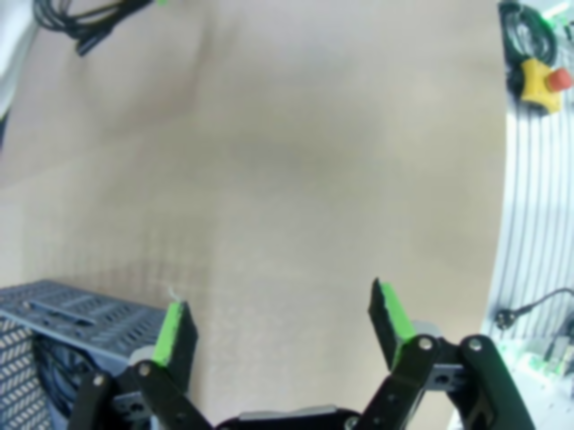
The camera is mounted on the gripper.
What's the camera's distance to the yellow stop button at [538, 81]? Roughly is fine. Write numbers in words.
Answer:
thirty-nine centimetres
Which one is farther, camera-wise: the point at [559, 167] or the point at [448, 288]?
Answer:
the point at [559, 167]
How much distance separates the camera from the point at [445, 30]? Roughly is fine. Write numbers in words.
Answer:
twenty-nine centimetres
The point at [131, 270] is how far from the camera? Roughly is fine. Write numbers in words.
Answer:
thirty centimetres
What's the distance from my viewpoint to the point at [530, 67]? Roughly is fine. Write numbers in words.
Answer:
thirty-nine centimetres
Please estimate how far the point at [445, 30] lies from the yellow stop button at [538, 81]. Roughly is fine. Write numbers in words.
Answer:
twenty-five centimetres
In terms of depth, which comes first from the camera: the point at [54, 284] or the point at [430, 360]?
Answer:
the point at [430, 360]
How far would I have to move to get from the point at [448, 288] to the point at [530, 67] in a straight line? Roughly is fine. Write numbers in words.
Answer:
forty-one centimetres
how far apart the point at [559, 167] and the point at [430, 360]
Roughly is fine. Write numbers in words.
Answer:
sixty centimetres
